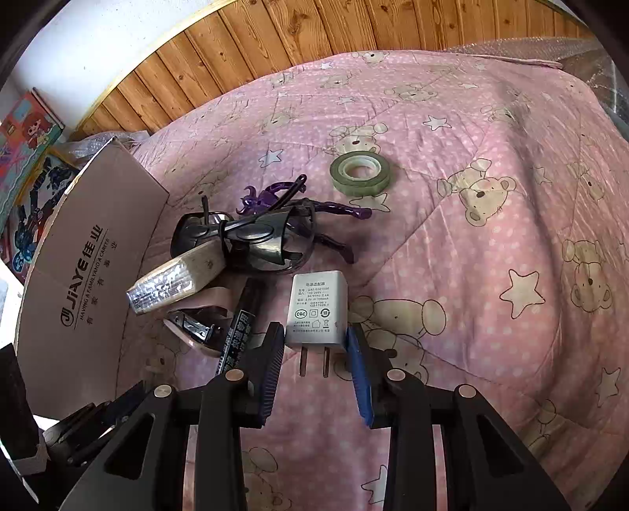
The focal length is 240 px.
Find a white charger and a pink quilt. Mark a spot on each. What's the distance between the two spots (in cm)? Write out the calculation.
White charger: at (317, 309), depth ≈ 11.4 cm
Pink quilt: at (490, 268), depth ≈ 11.9 cm
Gap in the image plane ≈ 10.7 cm
Depth gap = 11.9 - 11.4 = 0.5 cm
Total distance = sqrt(gap in the image plane^2 + depth gap^2) = sqrt(10.7^2 + 0.5^2) = 10.7 cm
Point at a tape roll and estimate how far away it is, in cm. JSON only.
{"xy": [352, 187], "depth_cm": 17.0}
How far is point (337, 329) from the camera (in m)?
0.108
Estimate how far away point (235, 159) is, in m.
0.254
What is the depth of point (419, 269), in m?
0.137
